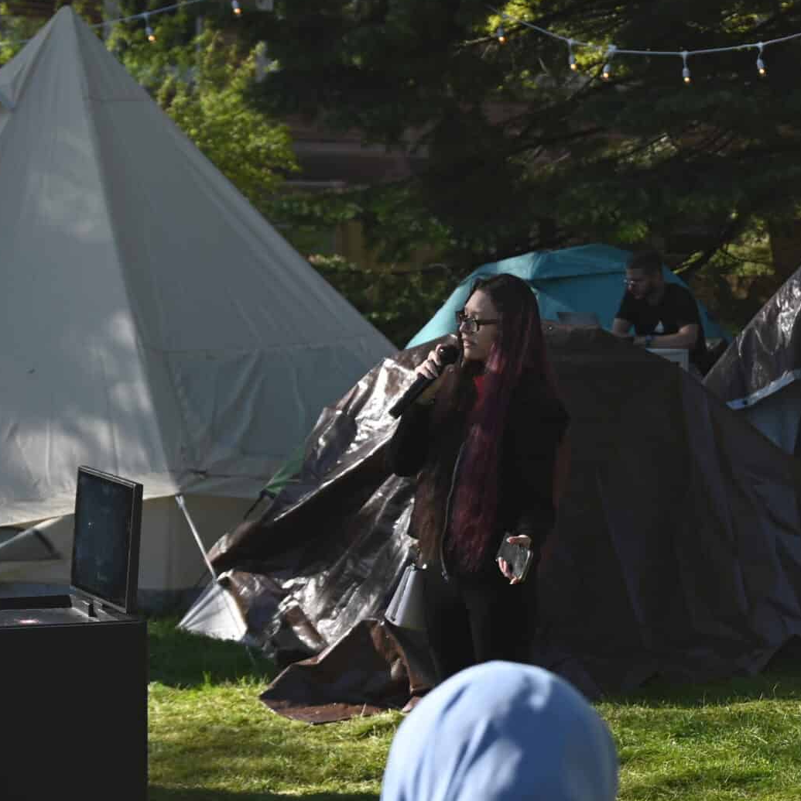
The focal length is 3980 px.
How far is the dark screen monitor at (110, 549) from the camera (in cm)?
852.3
